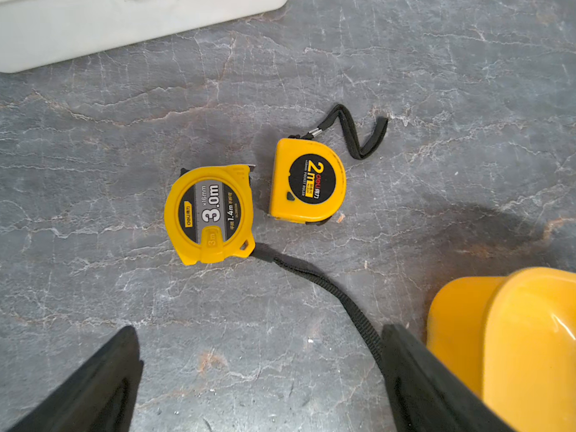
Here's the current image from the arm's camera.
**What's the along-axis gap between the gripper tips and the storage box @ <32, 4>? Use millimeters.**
126 millimeters or so.

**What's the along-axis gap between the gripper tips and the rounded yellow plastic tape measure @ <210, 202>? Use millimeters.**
96 millimeters or so.

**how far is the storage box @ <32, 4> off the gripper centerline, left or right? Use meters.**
0.130 meters left to line up with the storage box @ <32, 4>.

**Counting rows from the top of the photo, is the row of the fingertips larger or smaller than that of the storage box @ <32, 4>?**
The row number is larger for the fingertips.

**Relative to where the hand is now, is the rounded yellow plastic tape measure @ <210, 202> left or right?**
left

